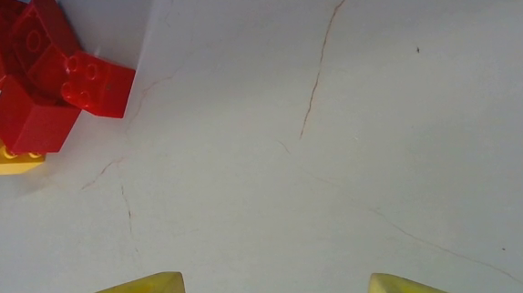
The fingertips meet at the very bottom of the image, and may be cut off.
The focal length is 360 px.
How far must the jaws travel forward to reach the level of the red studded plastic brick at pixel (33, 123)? About 5.3 in
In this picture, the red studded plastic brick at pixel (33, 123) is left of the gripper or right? Left
